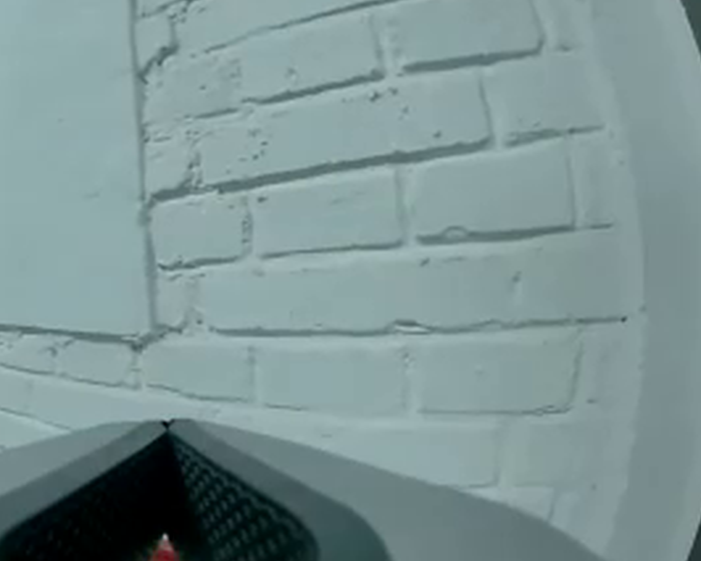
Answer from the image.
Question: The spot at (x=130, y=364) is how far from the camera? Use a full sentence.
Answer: The camera is separated from the spot at (x=130, y=364) by 341 mm.

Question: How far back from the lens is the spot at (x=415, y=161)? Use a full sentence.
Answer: Judging by eye, the spot at (x=415, y=161) is 299 mm from the camera.

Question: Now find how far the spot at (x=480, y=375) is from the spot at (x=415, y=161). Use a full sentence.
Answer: The distance from the spot at (x=415, y=161) to the spot at (x=480, y=375) is 159 mm.

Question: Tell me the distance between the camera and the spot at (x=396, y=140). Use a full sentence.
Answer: From the viewpoint of this photo, the spot at (x=396, y=140) is 297 mm away.

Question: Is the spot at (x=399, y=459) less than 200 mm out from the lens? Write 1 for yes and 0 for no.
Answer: 0

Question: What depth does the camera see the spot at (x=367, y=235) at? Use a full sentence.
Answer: The image puts the spot at (x=367, y=235) at a depth of 308 mm.

